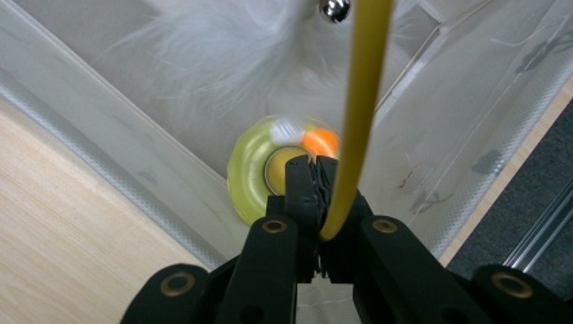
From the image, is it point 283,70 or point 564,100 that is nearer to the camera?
point 283,70

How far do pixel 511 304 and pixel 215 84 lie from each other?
0.929 feet

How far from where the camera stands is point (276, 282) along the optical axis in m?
0.06

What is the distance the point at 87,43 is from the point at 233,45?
0.14 metres

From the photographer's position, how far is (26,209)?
11.29 inches

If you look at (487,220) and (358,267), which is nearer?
(358,267)

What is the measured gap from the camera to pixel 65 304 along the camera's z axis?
0.949ft

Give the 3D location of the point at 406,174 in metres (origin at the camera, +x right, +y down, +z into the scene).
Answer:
(0.070, 0.008, 0.170)

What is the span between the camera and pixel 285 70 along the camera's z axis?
0.29 m

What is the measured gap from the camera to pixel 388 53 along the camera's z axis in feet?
0.99

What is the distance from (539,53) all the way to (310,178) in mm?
124

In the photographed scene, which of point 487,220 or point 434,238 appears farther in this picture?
point 487,220

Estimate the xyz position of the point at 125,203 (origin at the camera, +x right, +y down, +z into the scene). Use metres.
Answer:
(-0.160, 0.041, 0.292)

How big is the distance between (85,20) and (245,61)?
0.16 metres

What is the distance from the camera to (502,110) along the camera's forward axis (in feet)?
0.42

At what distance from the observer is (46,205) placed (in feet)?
0.94

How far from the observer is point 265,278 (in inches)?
2.24
